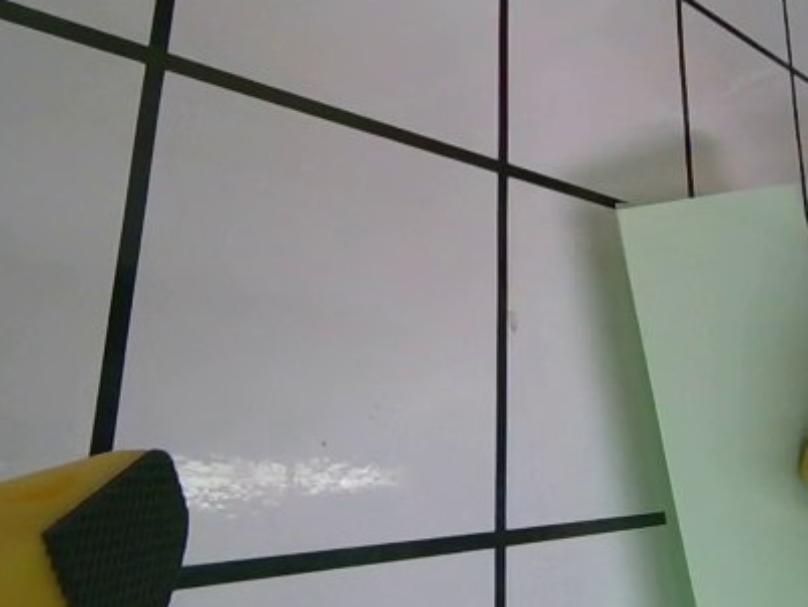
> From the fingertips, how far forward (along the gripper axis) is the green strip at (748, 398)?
~12.5cm.
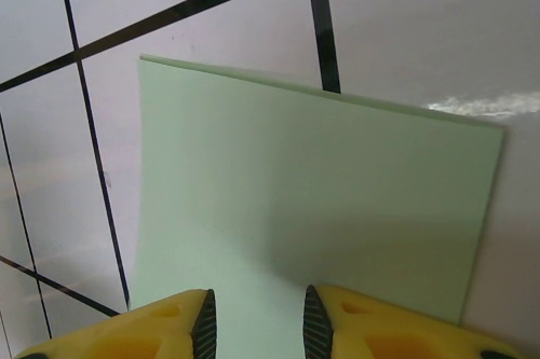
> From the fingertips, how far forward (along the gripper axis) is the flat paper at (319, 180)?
~0.7cm.
